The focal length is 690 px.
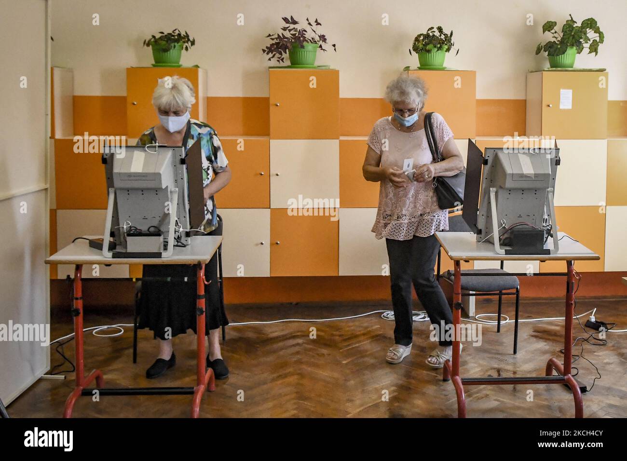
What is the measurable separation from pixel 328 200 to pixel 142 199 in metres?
2.03

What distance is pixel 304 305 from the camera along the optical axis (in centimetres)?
515

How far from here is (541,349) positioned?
13.6 ft

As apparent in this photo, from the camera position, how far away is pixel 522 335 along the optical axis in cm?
442

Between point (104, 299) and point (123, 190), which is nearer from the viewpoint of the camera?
point (123, 190)

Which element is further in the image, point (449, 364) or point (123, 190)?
point (449, 364)

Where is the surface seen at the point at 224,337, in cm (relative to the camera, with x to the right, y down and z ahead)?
(-56, 67, 431)

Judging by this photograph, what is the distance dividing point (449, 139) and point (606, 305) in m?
2.30

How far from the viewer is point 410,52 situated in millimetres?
5082

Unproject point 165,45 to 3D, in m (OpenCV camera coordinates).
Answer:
(-1.03, -1.28, 4.78)

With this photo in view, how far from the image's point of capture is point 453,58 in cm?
514

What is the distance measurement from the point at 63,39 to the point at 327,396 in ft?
10.8

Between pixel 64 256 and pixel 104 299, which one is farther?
pixel 104 299

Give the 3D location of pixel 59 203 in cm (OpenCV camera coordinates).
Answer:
(-178, -19, 482)

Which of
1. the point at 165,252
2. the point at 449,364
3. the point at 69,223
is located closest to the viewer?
the point at 165,252

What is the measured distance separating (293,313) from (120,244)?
2068mm

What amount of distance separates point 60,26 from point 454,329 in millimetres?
3609

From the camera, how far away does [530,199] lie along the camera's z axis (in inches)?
125

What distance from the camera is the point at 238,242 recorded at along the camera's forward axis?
16.1 feet

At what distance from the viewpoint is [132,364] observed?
3900 mm

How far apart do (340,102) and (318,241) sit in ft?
3.51

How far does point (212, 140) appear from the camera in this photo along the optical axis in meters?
3.53

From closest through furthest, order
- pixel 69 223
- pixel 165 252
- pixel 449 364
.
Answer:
pixel 165 252 < pixel 449 364 < pixel 69 223
